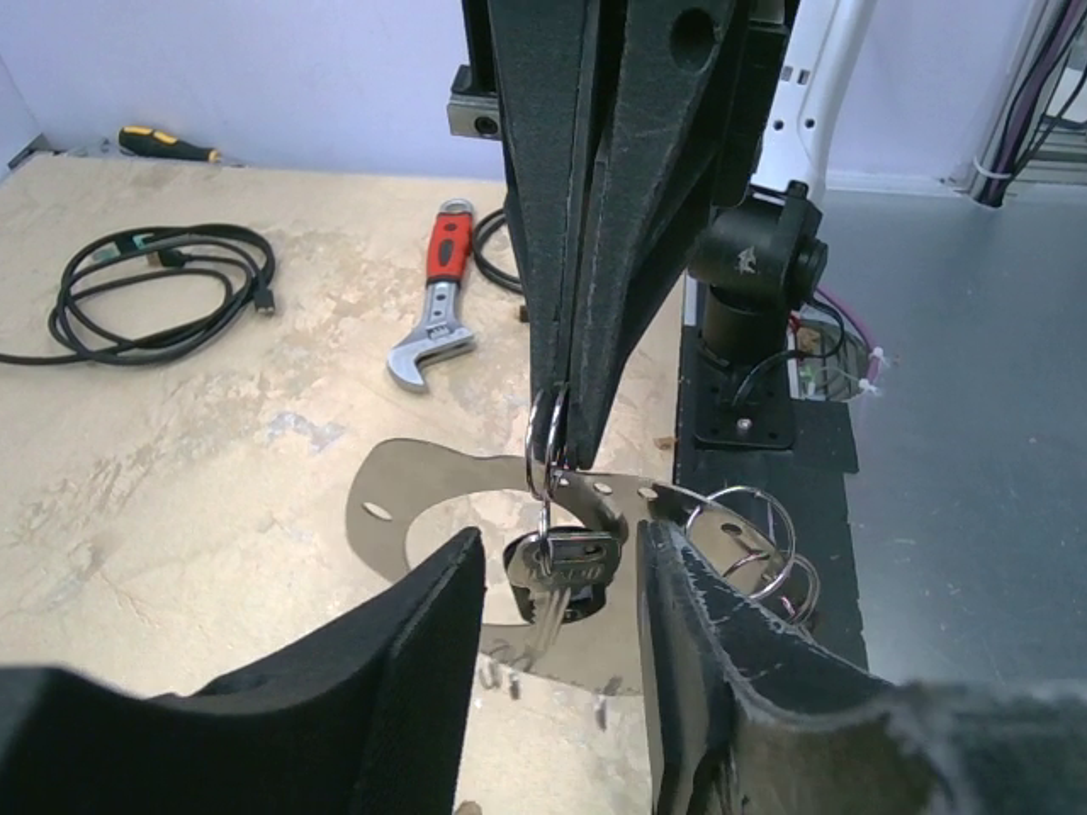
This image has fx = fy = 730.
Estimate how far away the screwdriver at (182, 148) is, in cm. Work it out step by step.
Actual size ≈ 11.2 cm
Edges: (119, 136), (220, 156)
Apparent size = √((220 - 119)² + (156 - 136)²) = 103 px
Depth = focal length × actual size / apparent size = 730 × 11.2 / 103 = 79.4 cm
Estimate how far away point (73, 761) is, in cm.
3.6
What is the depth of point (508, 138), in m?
0.129
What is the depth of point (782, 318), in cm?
49.6
